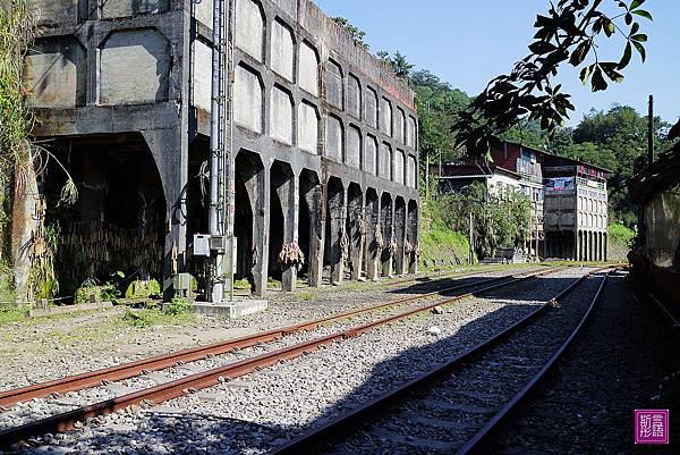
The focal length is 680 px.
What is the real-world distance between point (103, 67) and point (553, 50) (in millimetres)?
15808

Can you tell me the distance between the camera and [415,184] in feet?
132

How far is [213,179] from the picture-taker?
1645 centimetres

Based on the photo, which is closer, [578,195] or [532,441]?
[532,441]

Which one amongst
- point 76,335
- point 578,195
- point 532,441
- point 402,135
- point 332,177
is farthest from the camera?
point 578,195

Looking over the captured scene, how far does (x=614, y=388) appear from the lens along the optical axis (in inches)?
328

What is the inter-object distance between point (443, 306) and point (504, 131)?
1418 centimetres

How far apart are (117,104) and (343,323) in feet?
27.0

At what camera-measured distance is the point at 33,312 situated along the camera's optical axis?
14.6 metres

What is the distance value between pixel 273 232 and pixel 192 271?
9.21m

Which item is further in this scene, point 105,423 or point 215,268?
point 215,268

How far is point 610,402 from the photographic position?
762 cm

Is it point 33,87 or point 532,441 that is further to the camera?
point 33,87

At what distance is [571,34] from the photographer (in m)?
3.64

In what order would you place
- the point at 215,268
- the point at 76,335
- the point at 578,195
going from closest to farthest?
the point at 76,335
the point at 215,268
the point at 578,195

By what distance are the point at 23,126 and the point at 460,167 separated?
5059cm

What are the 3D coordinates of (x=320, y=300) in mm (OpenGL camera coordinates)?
(-600, -2194, -20500)

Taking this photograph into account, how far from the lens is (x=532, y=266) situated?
51.9m

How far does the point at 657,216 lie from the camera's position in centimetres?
1594

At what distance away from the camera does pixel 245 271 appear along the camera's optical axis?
2888cm

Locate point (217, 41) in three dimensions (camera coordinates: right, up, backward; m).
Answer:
(-3.10, 4.68, -17.06)

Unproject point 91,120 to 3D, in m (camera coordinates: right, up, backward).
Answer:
(-6.31, 2.70, -17.20)

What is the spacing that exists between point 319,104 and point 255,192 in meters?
6.17
